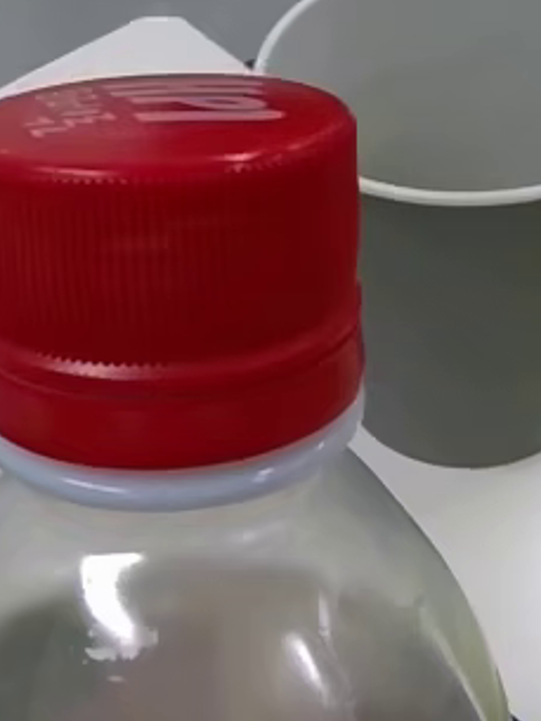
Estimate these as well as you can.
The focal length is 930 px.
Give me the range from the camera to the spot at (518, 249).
15.8 inches.
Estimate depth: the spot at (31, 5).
71.2 inches.
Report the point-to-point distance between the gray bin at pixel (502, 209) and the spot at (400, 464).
9.2 inches.
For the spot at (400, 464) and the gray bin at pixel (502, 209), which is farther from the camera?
The spot at (400, 464).
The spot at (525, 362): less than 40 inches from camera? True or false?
True.
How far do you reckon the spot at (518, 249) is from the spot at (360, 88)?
7.3 inches.
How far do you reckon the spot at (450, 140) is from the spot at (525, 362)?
6.8 inches.
